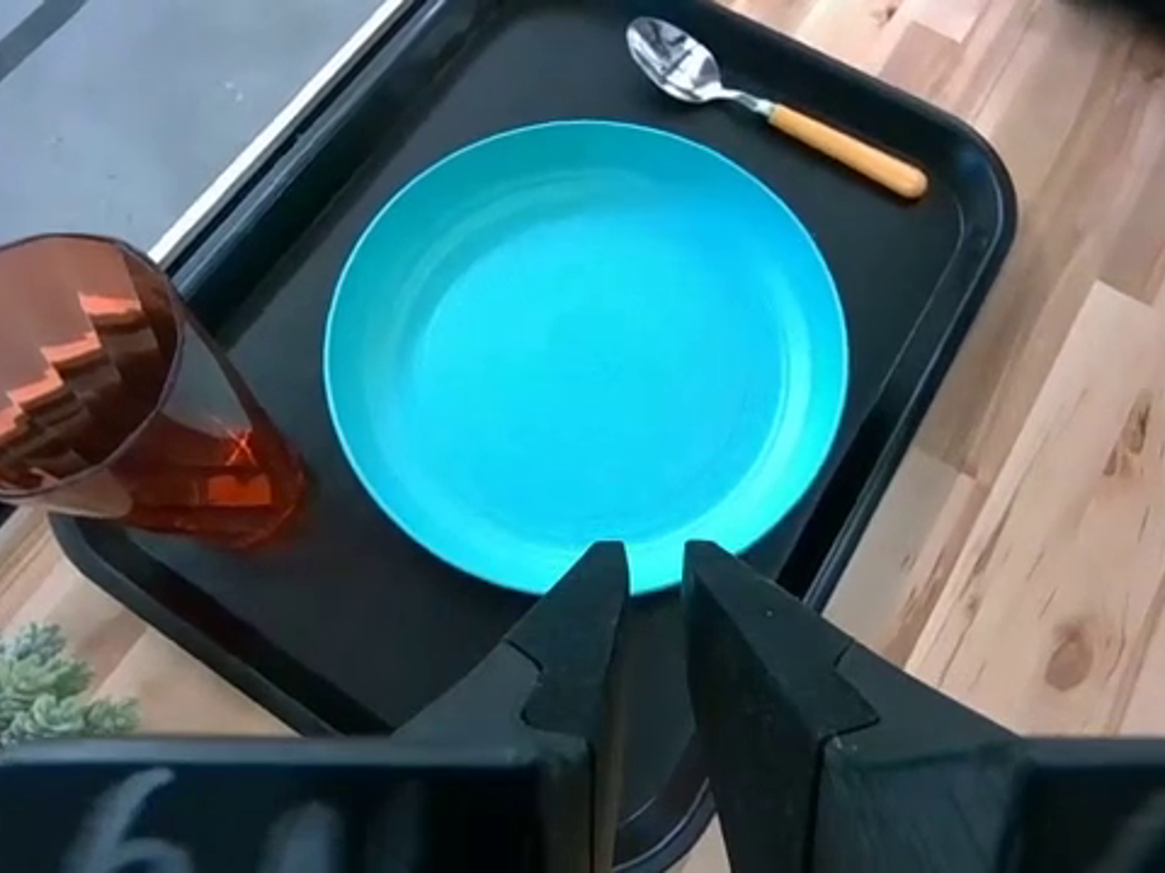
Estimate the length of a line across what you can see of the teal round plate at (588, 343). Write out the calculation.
Real size ≈ 25.1 cm
Edge pixels: (324, 357), (845, 357)
Size in pixels = 845 − 324 = 521 px
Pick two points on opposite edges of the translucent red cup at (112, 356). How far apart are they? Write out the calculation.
Real size ≈ 8.7 cm
Edge pixels: (81, 512), (134, 250)
Size in pixels = √((134 − 81)² + (512 − 250)²) = 267 px
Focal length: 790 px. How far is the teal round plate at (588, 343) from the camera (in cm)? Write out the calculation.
Depth = focal length × real size / size in pixels = 790 × 25.1 / 521 = 38.1 cm
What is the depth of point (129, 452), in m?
0.24
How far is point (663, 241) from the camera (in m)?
0.43
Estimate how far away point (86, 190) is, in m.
1.48
